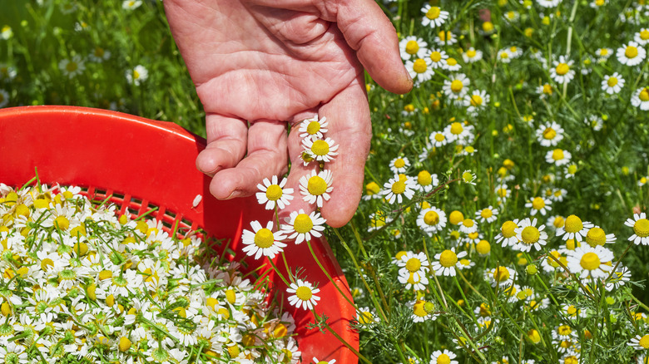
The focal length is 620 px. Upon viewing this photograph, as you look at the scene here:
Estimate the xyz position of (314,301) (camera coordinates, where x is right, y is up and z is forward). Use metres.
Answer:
(-0.03, -0.29, 1.51)

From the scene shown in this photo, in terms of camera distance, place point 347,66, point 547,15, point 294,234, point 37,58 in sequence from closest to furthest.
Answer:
point 294,234
point 347,66
point 547,15
point 37,58

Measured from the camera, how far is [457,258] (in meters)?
1.54

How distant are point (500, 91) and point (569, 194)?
52 cm

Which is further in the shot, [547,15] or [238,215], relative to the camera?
[547,15]

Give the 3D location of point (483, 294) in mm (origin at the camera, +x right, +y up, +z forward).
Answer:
(473, -336, 1847)

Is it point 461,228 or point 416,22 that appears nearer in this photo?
point 461,228

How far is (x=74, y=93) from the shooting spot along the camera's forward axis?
302 cm

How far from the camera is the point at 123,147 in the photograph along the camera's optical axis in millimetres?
2008

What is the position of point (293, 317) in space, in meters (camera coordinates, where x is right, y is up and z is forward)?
(-0.10, -0.42, 1.93)

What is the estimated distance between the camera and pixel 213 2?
1.96 m

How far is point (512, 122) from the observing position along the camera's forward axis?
2281 mm

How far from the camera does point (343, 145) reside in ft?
5.43

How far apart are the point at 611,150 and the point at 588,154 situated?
0.31 feet

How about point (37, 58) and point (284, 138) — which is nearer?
point (284, 138)

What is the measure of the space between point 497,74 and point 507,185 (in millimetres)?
495

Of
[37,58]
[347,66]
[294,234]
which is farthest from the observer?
[37,58]

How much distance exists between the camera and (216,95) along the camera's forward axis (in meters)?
1.96

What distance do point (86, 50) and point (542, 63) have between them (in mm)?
2251

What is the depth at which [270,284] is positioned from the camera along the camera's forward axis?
198cm

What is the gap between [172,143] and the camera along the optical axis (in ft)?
6.45

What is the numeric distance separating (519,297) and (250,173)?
746 millimetres

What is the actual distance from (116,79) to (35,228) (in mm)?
1481
